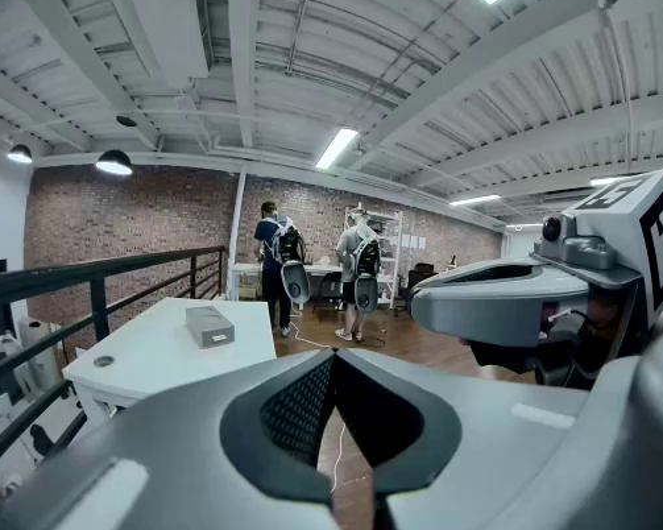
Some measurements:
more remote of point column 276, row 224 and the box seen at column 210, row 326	point column 276, row 224
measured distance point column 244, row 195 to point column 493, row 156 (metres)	4.10
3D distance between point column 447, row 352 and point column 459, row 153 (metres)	3.12
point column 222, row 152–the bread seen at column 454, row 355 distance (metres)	Not visible
